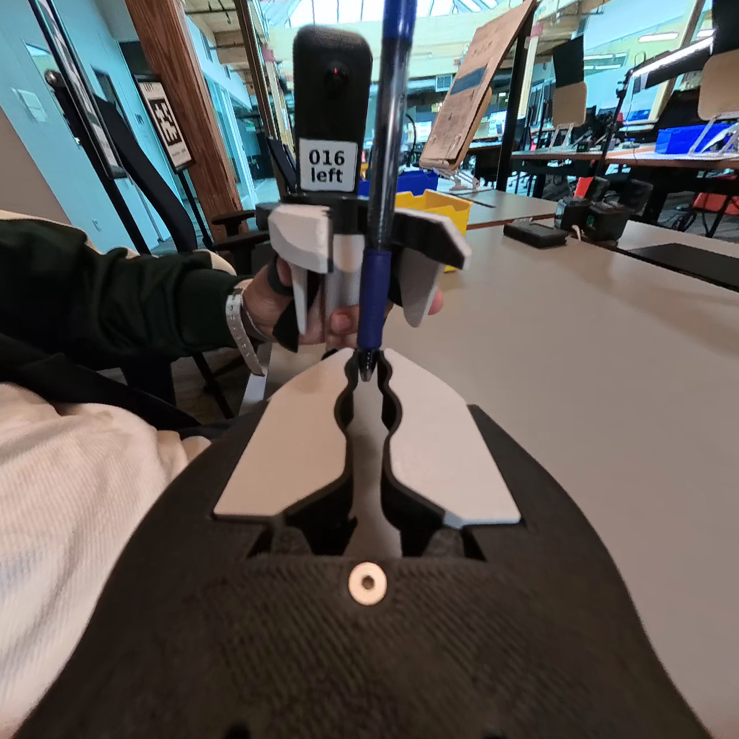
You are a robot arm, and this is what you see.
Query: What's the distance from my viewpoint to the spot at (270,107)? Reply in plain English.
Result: Roughly 4.886 meters from the viewpoint.
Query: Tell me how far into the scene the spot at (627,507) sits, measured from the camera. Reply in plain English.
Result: Its depth is about 0.188 meters.
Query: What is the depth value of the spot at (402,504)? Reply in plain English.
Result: Maybe 0.071 meters.
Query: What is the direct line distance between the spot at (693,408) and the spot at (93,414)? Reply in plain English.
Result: Straight line: 0.499 meters.
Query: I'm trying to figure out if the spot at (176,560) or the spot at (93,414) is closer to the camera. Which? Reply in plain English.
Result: the spot at (176,560)
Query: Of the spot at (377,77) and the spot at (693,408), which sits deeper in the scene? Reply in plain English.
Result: The spot at (377,77) is the farther one.
